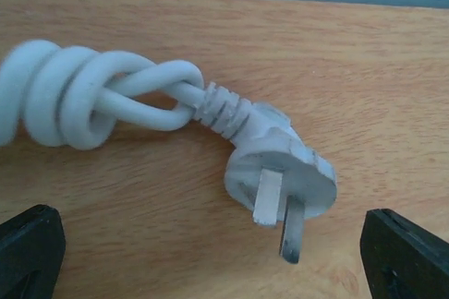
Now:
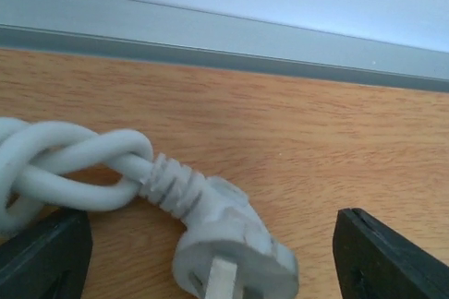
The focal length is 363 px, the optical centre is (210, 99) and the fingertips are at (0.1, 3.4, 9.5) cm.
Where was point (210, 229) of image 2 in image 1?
[258, 143]
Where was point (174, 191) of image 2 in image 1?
[224, 114]
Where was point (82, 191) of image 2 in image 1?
[148, 112]
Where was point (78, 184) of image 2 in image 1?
[145, 106]
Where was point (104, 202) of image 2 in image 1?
[166, 123]
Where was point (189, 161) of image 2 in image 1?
[232, 81]
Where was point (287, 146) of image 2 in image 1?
[320, 64]
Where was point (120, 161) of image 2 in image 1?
[175, 89]
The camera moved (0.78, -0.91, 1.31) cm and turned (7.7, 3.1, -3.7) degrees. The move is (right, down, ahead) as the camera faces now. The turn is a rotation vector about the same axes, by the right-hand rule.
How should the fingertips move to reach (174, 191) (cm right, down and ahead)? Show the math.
Same point in image 1: (224, 114)
Lens distortion: small
Corrected for the turn = (224, 114) rotated by (-7.7, -3.1, 3.7) degrees = (202, 164)
Shift in x = 202 - 174 = 28 px
Pixels from centre = 202 - 210 = -8 px
Depth = (focal length · move right - pixels from centre · move ahead) / shift = (363 · 0.78 - (-8) · 1.31) / 28 = (283.14 - (-10.48)) / 28 = 293.62 / 28 = 10.5 cm
Right of the camera = (x - centre x) · depth / focal length = (174 - 210) · 10.5 / 363 = -1.0 cm
Down from the camera = (y - centre y) · depth / focal length = (191 - 99) · 10.5 / 363 = 2.7 cm
From the fingertips = (right, down, depth) - fingertips = (-1.0, 2.7, 10.5) - (0.1, 3.4, 9.5) = (-1.1, -0.7, 1.0) cm
Between the fingers? maybe
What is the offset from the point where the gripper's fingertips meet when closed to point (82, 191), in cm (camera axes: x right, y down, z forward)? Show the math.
Same point in image 1: (148, 112)
Lens distortion: small
Corrected for the turn = (148, 112) rotated by (-7.7, -3.1, 3.7) degrees = (124, 157)
Shift in x = 124 - 82 = 42 px
Pixels from centre = 124 - 210 = -86 px
Depth = (focal length · move right - pixels from centre · move ahead) / shift = (363 · 0.78 - (-86) · 1.31) / 42 = (283.14 - (-112.66)) / 42 = 395.8 / 42 = 9.4 cm
Right of the camera = (x - centre x) · depth / focal length = (82 - 210) · 9.4 / 363 = -3.3 cm
Down from the camera = (y - centre y) · depth / focal length = (191 - 99) · 9.4 / 363 = 2.4 cm
From the fingertips = (right, down, depth) - fingertips = (-3.3, 2.4, 9.4) - (0.1, 3.4, 9.5) = (-3.4, -1.0, -0.1) cm
Between the fingers? maybe
